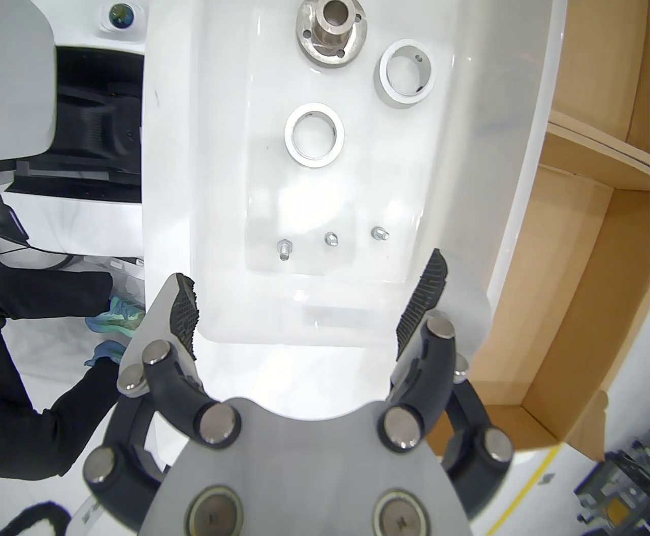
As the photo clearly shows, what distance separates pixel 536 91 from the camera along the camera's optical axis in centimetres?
12.3

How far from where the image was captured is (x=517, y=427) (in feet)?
0.916

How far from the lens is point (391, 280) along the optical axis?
0.250 meters

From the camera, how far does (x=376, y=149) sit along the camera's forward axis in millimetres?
214

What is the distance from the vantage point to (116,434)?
0.067 m

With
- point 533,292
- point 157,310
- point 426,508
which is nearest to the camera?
point 426,508

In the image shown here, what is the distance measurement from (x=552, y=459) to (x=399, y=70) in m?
2.568

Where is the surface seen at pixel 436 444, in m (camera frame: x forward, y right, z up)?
(0.242, 0.137, -0.195)

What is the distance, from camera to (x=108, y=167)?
569 millimetres

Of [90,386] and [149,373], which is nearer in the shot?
[149,373]

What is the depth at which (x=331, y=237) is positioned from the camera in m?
0.225

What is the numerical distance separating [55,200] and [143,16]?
0.420 metres

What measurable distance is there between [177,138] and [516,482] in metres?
2.644

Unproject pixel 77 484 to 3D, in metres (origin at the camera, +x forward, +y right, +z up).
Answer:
(1.317, -1.369, -1.354)

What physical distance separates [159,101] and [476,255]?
0.276 m

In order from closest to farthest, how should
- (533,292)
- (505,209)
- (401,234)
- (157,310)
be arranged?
(157,310)
(505,209)
(401,234)
(533,292)

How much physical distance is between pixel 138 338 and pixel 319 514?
0.258ft

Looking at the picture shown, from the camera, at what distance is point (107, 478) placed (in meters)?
0.056

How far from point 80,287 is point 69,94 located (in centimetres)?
50.9

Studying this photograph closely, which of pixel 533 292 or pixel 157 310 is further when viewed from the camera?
pixel 533 292

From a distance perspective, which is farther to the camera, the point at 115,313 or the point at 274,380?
the point at 115,313

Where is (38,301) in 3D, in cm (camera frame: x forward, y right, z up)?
(61.7, -70.9, -11.1)

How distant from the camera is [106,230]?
0.536 metres
